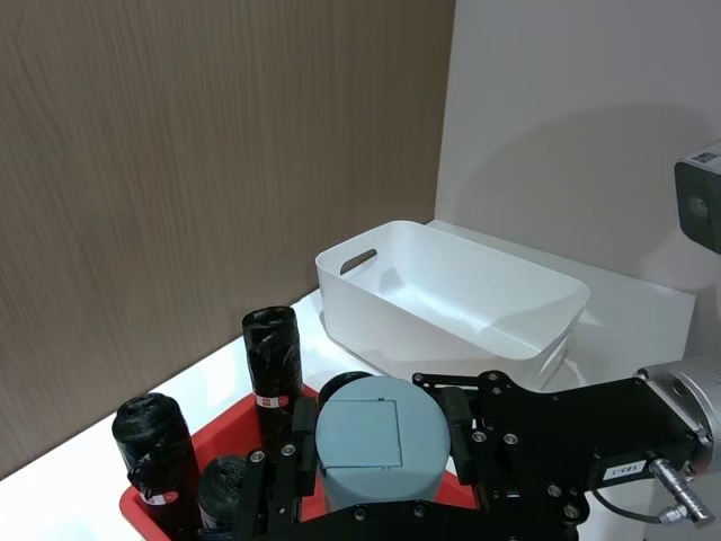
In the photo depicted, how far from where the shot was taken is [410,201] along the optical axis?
87.2 cm

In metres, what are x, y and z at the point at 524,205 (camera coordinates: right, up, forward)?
(0.305, 0.110, 0.837)

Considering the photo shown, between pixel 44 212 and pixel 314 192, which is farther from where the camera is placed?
pixel 314 192

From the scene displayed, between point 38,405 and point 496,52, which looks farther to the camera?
point 496,52

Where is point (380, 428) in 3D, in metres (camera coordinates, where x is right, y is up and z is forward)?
(0.006, -0.061, 0.165)

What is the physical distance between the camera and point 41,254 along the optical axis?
15.21 inches

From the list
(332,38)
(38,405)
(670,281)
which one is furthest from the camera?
(670,281)

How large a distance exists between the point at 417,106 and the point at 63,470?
2.343 feet

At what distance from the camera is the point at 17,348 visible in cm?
39.5

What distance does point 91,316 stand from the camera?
44.0 centimetres

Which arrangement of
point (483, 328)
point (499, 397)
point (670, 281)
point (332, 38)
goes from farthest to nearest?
1. point (670, 281)
2. point (483, 328)
3. point (332, 38)
4. point (499, 397)

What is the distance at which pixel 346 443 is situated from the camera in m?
0.162

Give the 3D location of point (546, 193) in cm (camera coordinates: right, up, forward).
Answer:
(33.4, 12.8, 80.2)

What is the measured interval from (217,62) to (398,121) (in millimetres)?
363

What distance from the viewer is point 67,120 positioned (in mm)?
370

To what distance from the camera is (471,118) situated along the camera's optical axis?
33.03 inches

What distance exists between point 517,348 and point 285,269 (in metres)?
0.343

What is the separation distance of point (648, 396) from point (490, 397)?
0.084 meters

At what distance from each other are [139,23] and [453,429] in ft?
1.398

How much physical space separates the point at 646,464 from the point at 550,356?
0.860ft

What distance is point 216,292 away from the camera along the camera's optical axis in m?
0.559

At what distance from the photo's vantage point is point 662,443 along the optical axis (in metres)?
0.212

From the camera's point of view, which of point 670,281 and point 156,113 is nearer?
point 156,113
